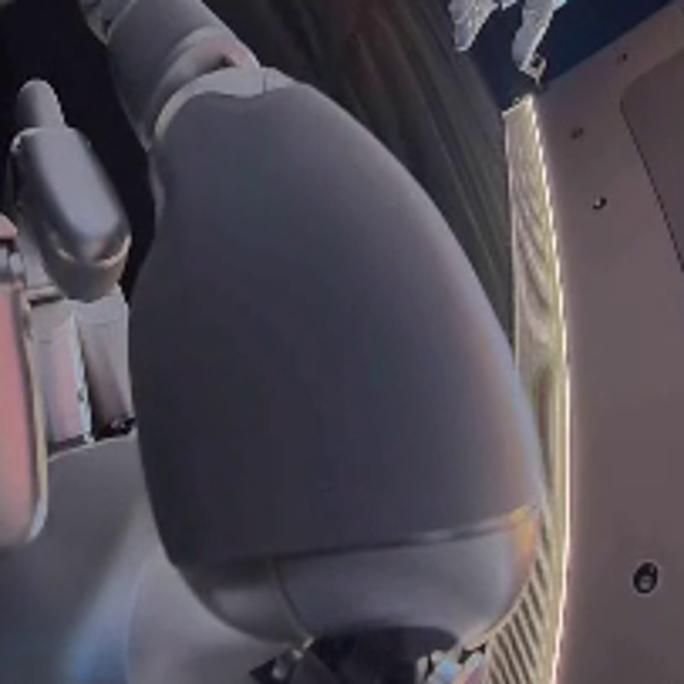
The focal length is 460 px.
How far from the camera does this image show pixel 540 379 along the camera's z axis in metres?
1.872

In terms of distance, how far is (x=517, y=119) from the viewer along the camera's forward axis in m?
2.952

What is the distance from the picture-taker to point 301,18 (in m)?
0.974

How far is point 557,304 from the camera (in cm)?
203.6

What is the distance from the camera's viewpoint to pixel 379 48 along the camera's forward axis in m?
1.374

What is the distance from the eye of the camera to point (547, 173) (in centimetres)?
256.7

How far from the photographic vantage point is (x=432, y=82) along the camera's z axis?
1819mm

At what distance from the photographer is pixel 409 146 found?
4.544 ft

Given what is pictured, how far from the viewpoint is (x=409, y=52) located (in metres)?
1.659
